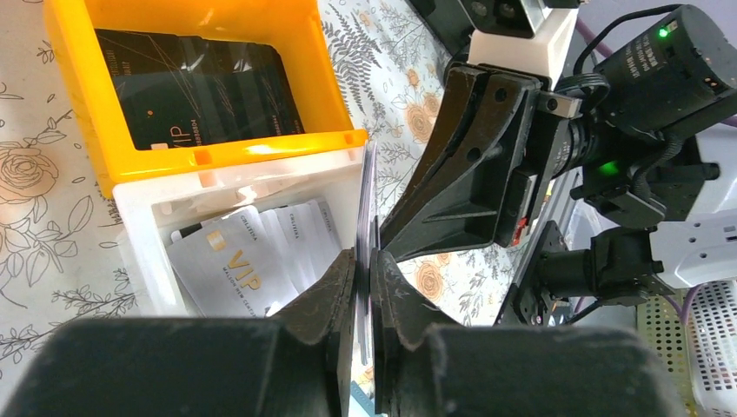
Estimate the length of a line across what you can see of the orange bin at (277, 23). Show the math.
True size ≈ 16.0 cm
Edges: (71, 99), (326, 47)
Apparent size = √((326 − 71)² + (99 − 47)²) = 260 px
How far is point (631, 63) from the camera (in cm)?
21.7
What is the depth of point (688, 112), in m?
0.216
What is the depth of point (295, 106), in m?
0.290
